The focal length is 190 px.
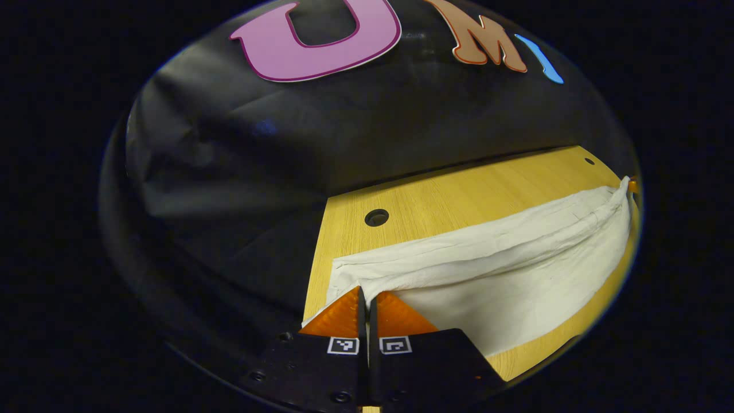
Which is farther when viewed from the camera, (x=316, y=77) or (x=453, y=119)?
(x=453, y=119)

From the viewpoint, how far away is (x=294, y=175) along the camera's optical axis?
390 millimetres

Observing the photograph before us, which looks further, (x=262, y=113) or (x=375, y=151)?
(x=375, y=151)

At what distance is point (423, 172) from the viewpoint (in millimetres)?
440

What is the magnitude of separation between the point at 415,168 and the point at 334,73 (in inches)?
11.64

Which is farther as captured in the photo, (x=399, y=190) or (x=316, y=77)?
(x=399, y=190)

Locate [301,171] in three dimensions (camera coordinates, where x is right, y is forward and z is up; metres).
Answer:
(-0.148, 0.386, 0.100)

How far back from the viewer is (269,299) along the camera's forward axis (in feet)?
1.589

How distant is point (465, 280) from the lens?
0.165 meters

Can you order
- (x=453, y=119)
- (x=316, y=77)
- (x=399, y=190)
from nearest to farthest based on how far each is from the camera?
1. (x=316, y=77)
2. (x=453, y=119)
3. (x=399, y=190)

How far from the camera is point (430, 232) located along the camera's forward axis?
326 millimetres

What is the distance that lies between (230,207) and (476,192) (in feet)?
1.867

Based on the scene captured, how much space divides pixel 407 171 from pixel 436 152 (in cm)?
8.8

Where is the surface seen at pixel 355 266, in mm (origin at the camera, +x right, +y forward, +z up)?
(-19, 275, -100)

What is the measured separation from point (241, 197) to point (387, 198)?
0.350m

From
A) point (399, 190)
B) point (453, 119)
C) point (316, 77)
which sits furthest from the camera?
point (399, 190)

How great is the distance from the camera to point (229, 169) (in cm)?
31.1

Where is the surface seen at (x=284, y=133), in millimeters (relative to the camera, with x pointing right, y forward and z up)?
(-162, 304, 171)

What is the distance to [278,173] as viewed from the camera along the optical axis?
1.217 ft

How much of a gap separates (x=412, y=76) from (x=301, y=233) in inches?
19.34

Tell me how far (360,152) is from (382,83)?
17.0 centimetres

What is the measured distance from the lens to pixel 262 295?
0.470 metres

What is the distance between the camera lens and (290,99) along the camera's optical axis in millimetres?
254
